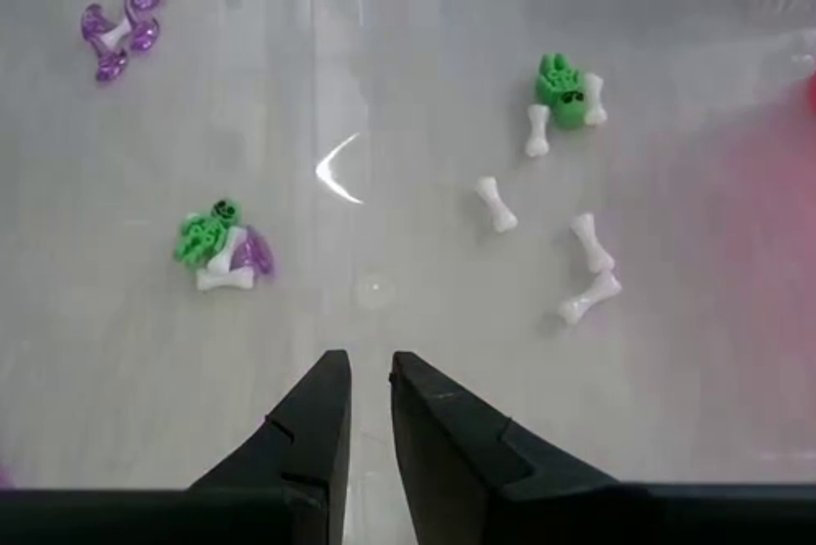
how far is the white bone at (604, 288) off the gripper centerline, left or right?
a) 3.5 in right
b) 3.5 in left
=> a
Along the approach axis, how far is the white bone at (604, 288) ahead of the jaws?
a) 3.4 in
b) 6.7 in
c) 27.0 in
d) 13.5 in
=> a
